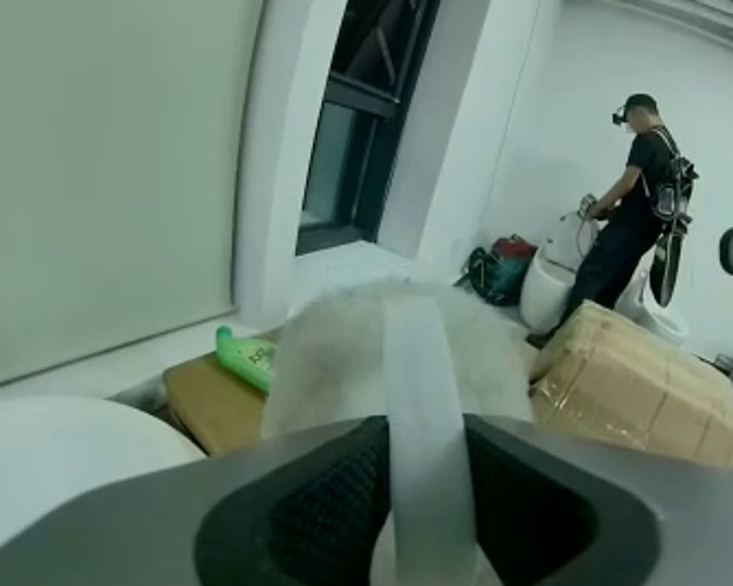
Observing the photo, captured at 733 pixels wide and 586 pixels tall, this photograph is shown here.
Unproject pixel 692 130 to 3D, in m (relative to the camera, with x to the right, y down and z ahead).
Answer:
(2.462, -1.236, 1.586)

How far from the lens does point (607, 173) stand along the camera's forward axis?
6.736ft

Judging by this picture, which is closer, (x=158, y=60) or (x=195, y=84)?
(x=158, y=60)

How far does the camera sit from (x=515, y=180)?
245.5 cm

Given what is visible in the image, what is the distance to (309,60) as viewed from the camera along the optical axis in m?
0.595

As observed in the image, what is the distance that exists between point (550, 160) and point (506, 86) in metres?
1.042

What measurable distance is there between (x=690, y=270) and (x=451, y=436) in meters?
3.098

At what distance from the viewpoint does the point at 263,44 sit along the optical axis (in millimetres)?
601

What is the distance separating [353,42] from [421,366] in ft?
5.484

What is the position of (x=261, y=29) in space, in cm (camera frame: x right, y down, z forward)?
(-25.2, -56.1, 59.2)

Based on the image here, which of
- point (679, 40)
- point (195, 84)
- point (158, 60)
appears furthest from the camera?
point (679, 40)

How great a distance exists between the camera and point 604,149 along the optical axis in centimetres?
201.0

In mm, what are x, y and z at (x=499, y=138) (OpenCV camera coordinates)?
(807, -962, 1794)

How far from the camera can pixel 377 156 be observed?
1.480 metres

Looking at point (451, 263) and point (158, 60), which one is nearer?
point (158, 60)

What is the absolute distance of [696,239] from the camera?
1789 mm

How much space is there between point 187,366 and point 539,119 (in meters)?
2.812

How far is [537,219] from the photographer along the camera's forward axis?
2458 mm

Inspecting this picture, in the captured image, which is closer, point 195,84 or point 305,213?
point 195,84

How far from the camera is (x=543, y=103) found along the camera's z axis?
2.149 metres

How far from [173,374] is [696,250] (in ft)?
10.538

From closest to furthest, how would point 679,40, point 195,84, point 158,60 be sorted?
point 158,60, point 195,84, point 679,40

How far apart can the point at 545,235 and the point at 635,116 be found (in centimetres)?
126.0
